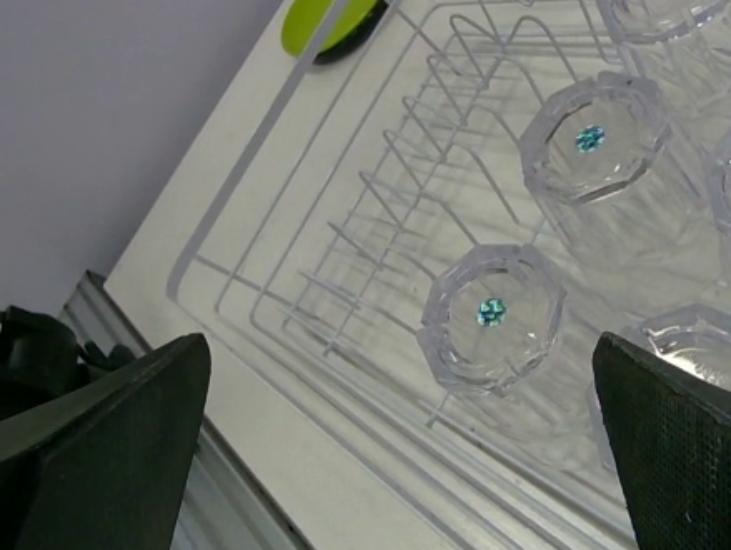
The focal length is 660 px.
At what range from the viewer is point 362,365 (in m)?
0.455

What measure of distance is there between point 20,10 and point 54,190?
0.200 metres

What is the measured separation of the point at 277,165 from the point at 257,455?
0.292m

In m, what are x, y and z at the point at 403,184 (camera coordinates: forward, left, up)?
(0.510, -0.030, 0.071)

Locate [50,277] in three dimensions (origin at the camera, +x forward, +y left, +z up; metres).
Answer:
(0.820, 0.384, -0.002)

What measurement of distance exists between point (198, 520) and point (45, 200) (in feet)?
1.539

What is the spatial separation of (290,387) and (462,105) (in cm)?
25.2

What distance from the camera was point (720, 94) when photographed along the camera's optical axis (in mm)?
280

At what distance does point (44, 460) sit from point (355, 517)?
345 mm

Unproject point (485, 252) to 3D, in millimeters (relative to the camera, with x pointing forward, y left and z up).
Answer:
(279, -52, 10)

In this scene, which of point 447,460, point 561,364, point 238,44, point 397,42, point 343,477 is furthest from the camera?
point 238,44

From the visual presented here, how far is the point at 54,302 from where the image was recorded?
2.732ft

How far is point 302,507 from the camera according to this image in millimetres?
436

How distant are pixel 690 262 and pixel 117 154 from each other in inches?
27.20

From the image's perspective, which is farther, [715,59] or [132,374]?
[715,59]

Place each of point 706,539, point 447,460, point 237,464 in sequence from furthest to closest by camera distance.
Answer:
point 237,464 > point 447,460 > point 706,539

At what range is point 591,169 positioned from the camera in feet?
0.852

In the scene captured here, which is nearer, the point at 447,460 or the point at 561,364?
the point at 561,364

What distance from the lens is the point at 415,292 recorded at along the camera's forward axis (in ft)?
1.478

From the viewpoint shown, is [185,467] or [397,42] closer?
[185,467]

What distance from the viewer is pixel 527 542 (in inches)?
12.81

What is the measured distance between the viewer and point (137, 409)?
11.1cm

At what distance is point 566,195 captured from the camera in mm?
263
